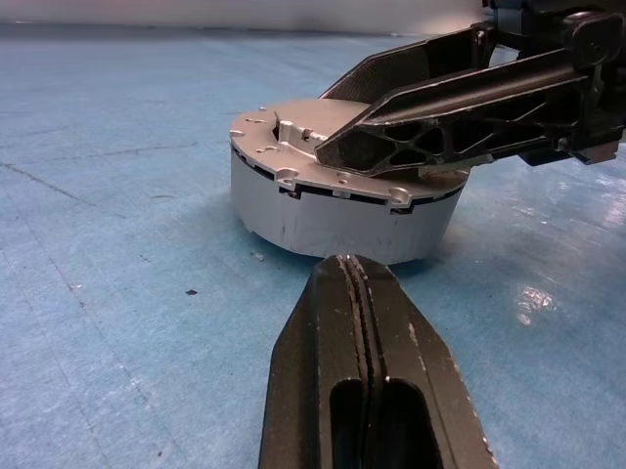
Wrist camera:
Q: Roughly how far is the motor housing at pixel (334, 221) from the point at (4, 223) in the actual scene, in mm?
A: Approximately 128 mm.
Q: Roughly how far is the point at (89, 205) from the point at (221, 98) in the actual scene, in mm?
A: Approximately 177 mm.
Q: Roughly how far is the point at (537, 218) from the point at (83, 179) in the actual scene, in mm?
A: Approximately 230 mm.
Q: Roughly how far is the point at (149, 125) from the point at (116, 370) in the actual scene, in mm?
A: Approximately 192 mm.
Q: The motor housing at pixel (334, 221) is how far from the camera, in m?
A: 0.130 m from the camera.
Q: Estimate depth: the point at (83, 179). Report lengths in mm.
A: About 183 mm.
